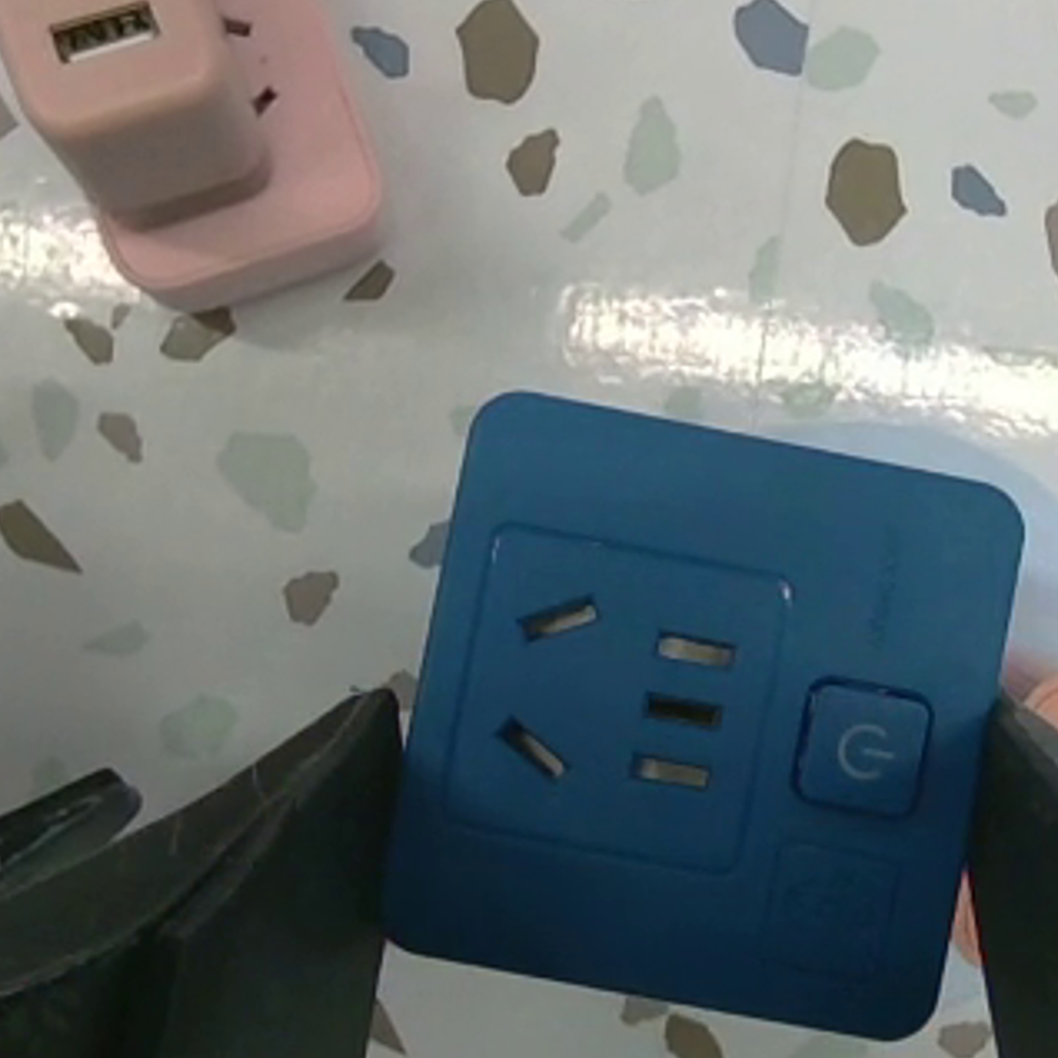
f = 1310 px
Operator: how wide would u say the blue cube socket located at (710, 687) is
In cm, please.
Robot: For the blue cube socket located at (710, 687), the width is 5.8 cm.
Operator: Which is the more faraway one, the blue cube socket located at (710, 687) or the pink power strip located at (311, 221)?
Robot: Seen from the camera, of the blue cube socket located at (710, 687) and the pink power strip located at (311, 221) the further one is the pink power strip.
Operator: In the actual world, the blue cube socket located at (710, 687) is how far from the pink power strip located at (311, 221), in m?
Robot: The segment joining the blue cube socket located at (710, 687) and the pink power strip located at (311, 221) has a length of 0.117 m.
